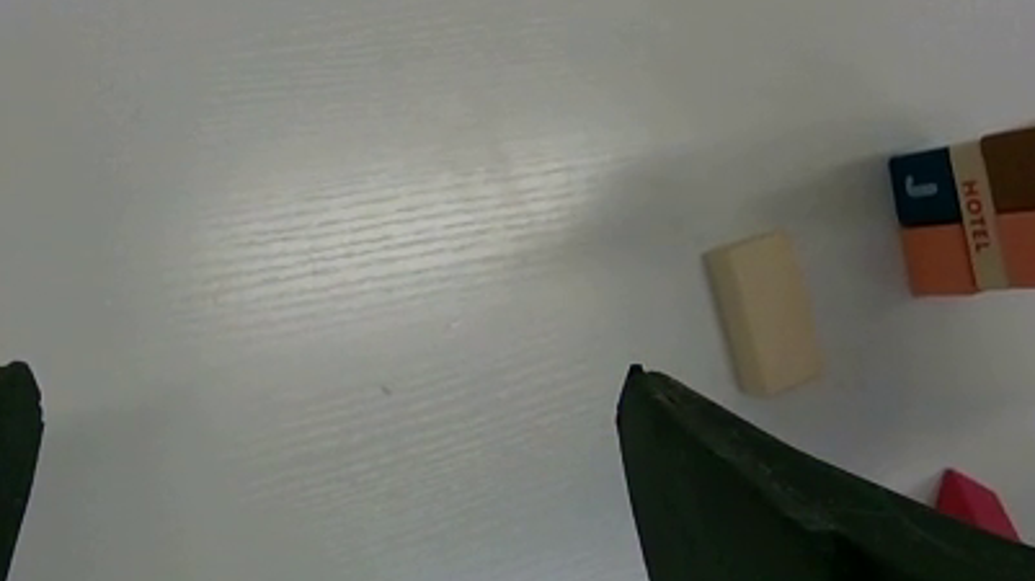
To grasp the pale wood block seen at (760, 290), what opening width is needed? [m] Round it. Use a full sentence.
The width across the pale wood block seen at (760, 290) works out to 0.04 metres.

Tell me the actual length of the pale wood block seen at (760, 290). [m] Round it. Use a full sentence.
At its longest, the pale wood block seen at (760, 290) measures roughly 0.06 metres.

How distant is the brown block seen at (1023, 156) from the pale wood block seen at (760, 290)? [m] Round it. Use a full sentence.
Measured point to point, the pale wood block seen at (760, 290) and the brown block seen at (1023, 156) are 0.11 metres apart.

